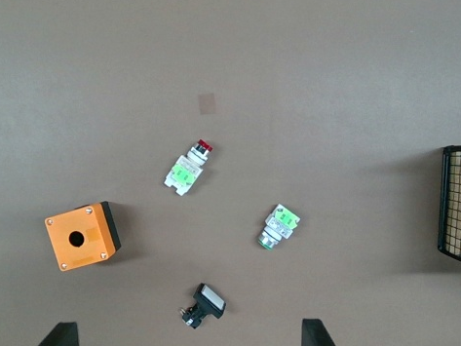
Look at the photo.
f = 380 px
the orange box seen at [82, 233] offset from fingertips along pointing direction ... 0.336 m
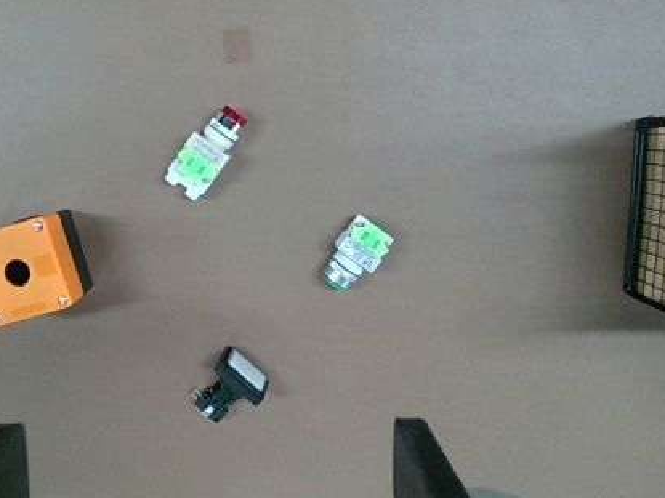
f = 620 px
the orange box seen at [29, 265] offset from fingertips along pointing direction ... 0.324 m
